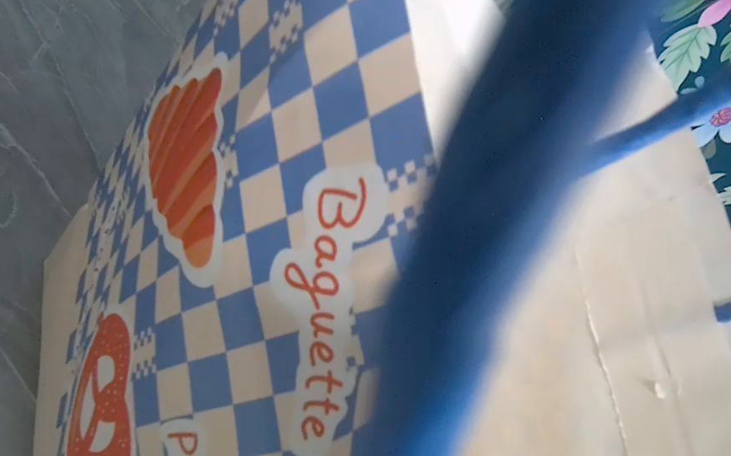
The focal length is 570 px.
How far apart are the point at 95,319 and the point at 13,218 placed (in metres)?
0.165

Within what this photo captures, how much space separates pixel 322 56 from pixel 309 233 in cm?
3.3

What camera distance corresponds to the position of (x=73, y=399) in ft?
0.663

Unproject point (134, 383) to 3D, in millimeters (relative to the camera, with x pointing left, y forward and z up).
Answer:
(65, 152, -41)

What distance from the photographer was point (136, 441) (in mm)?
144

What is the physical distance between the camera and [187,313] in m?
0.138

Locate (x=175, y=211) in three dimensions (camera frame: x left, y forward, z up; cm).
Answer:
(5.2, 15.5, 0.3)

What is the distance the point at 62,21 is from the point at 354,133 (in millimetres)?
361

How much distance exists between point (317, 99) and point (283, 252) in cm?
2.9

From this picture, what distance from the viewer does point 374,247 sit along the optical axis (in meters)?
0.104

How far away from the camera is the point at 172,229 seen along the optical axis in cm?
15.4

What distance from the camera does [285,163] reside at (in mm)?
119

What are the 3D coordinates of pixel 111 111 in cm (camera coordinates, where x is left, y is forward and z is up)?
(16.8, 38.6, 6.8)

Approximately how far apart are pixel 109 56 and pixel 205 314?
331mm

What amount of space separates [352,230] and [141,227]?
94mm

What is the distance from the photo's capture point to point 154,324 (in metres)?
0.149

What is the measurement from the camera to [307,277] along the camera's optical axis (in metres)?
0.110

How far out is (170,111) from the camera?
0.177m
